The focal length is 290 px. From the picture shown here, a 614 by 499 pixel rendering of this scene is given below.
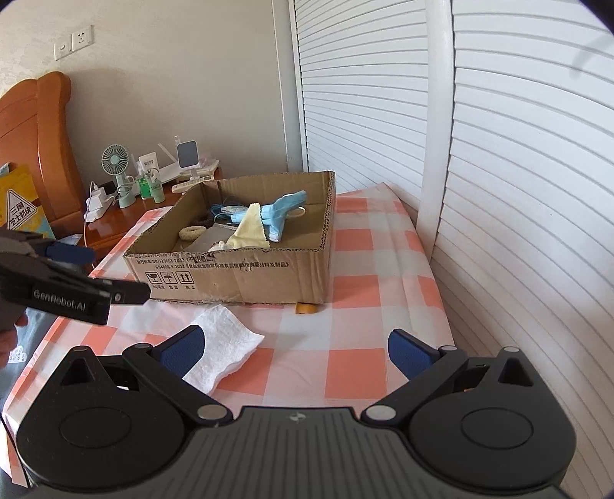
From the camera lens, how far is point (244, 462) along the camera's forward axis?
0.045m

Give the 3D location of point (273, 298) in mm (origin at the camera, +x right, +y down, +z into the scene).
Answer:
(-27, 41, 316)

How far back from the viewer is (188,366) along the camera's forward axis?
119 mm

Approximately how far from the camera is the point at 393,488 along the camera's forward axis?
3.8 cm

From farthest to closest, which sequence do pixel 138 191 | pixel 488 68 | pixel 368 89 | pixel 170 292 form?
pixel 138 191, pixel 368 89, pixel 170 292, pixel 488 68

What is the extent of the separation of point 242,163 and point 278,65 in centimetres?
41.0

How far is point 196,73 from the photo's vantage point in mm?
803

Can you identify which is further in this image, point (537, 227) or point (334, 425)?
point (537, 227)

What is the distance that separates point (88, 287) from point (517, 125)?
0.389m

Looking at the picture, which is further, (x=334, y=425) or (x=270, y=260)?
(x=270, y=260)

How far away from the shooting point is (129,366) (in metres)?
0.078

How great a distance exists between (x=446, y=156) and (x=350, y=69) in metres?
0.386

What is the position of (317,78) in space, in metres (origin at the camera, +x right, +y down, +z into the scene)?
(0.057, -0.555, 0.737)

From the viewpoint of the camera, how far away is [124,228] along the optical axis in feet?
2.197

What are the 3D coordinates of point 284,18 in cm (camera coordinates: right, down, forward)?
(-4.8, -86.7, 74.2)

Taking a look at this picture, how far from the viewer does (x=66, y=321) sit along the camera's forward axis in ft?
1.059

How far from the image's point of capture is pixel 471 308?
1.164 ft

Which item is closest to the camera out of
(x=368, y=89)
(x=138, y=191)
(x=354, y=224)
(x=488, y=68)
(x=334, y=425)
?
(x=334, y=425)

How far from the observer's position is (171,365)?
0.342 feet

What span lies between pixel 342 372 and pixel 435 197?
0.285 meters

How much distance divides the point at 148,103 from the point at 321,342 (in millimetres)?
1001

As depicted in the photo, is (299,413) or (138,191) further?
(138,191)

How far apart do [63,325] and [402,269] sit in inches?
19.66
